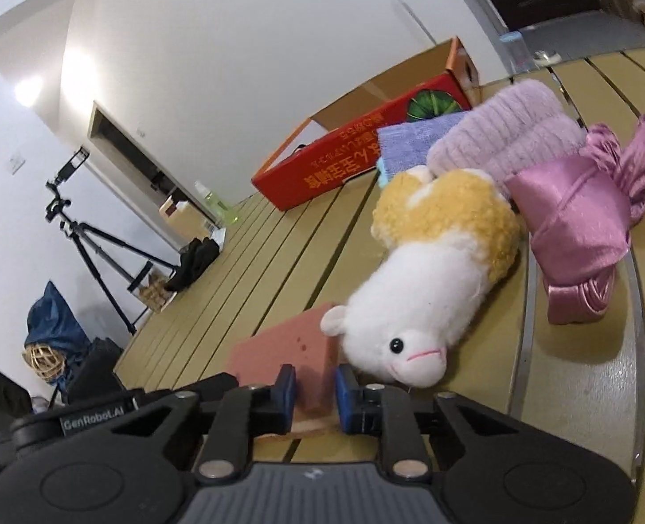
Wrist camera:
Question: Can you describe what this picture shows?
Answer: A black gripper reaches toward a plush toy on a slatted table, with folded cloths, a shiny pink bundle, a reddish block and an open cardboard box nearby, and a tripod in the background.

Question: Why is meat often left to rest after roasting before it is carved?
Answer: Resting helps the meat keep more of its juices when it is cut.

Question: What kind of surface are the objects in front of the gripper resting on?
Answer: They are resting on a slatted surface of yellowish-tan planks.

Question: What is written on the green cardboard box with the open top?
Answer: The open cardboard box is actually red, with yellowish writing on its side.

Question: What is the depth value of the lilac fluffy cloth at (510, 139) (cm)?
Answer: 14.8

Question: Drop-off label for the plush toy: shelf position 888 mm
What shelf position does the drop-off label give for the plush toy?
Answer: The label gives a shelf position of 888 mm.

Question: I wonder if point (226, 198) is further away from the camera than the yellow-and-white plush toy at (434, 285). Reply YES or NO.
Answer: YES

